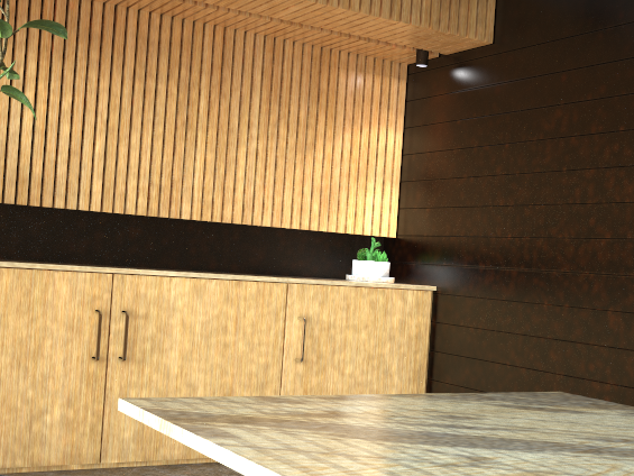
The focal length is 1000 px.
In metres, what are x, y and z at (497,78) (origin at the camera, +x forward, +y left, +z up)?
(7.08, -1.30, 1.15)

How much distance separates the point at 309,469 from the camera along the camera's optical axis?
220cm

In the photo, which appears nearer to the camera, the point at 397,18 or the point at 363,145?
the point at 397,18

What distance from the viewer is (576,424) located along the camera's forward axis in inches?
121

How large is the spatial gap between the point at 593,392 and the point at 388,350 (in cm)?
183

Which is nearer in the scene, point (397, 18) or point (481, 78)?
point (397, 18)

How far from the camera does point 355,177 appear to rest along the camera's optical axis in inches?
312

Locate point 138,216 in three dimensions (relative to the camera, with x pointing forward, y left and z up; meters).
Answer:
(7.34, 1.28, 0.16)

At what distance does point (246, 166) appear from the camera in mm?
7529

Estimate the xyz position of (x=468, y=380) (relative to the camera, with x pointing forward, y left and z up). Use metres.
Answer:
(7.12, -1.10, -1.03)

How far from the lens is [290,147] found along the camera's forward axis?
767 centimetres

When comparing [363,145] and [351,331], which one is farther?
[363,145]

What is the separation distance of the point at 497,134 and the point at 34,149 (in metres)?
3.16

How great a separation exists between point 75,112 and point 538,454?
16.8 ft

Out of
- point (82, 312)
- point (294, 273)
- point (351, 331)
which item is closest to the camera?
point (82, 312)

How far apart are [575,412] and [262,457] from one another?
1472 mm

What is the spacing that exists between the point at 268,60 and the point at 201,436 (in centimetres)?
536

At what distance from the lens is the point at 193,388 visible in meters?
6.69

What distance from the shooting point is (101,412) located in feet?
21.0

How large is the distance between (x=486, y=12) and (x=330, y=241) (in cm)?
220

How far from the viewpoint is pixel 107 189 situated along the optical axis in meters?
7.03

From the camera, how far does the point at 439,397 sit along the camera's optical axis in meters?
3.56

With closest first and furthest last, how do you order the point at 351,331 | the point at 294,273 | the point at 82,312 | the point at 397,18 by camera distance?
the point at 82,312 → the point at 397,18 → the point at 351,331 → the point at 294,273
